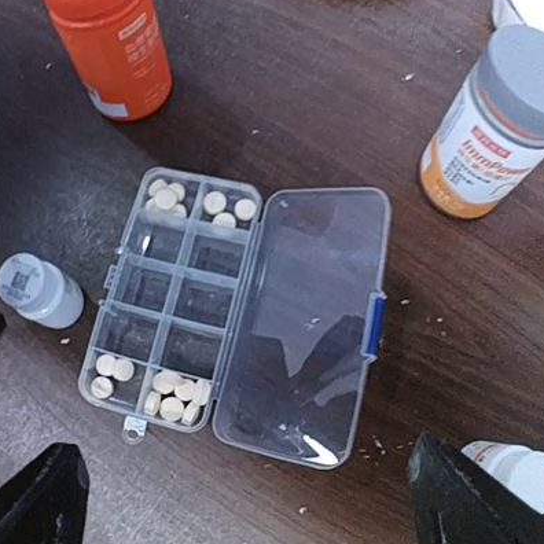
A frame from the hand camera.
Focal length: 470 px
The gripper tips — how far from the orange bottle seen at (107, 22)? Answer in a sentence. Answer: I'd put it at 19.7 centimetres.
How big is the gap between the gripper tips and the grey-capped bottle seen at (502, 114)? Tell me briefly. Answer: Approximately 16.3 centimetres.
